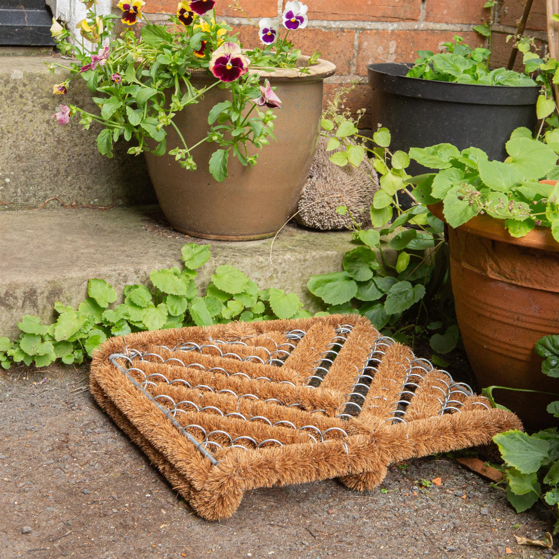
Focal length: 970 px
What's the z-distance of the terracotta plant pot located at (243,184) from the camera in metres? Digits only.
1.53
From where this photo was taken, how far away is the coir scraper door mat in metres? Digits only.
1.28
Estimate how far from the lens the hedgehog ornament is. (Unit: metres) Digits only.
1.64
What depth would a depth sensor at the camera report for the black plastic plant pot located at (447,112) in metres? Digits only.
1.68
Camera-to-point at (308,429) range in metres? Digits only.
1.24
